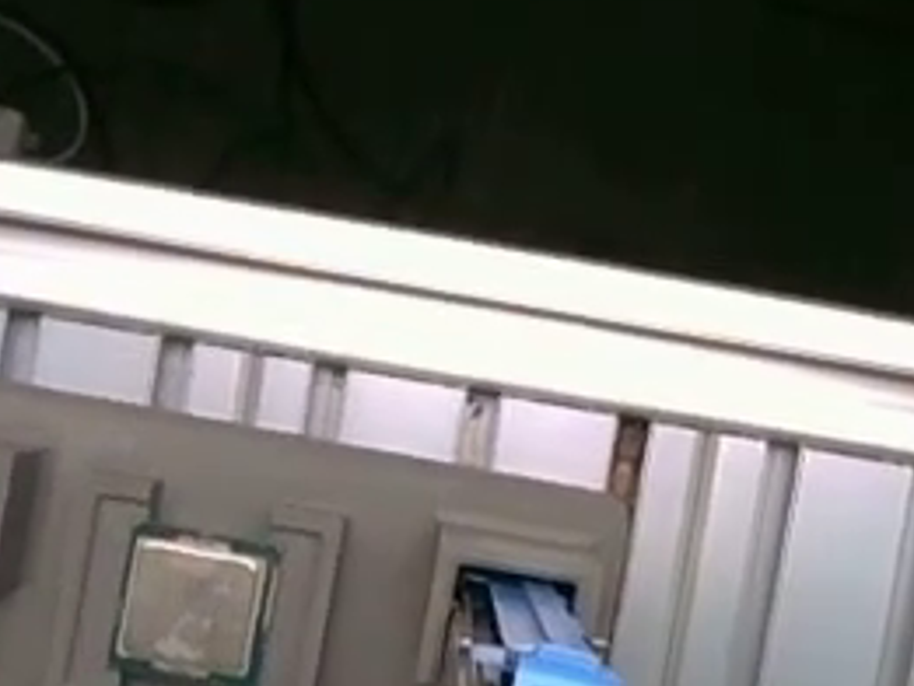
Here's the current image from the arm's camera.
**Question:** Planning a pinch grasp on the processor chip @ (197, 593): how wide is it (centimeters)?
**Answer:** 3.4

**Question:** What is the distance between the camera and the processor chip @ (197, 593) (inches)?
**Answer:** 13.2

